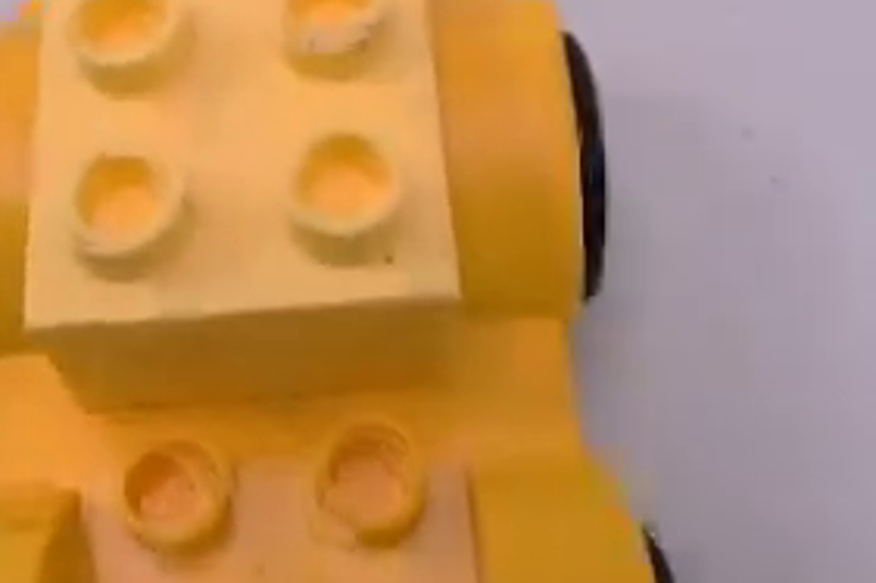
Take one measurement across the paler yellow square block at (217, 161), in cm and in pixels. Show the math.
True span ≈ 3.1 cm
Edges: (33, 179), (440, 140)
Span in the image = √((440 - 33)² + (179 - 140)²) = 409 px
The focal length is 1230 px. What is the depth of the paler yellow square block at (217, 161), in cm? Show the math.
Distance = focal length × true span / span in the image = 1230 × 3.1 / 409 = 9.3 cm
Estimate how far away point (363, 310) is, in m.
0.089
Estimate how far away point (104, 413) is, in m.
0.101
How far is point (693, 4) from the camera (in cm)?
14.4
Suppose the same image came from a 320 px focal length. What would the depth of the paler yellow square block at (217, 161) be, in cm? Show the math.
Distance = focal length × true span / span in the image = 320 × 3.1 / 409 = 2.4 cm
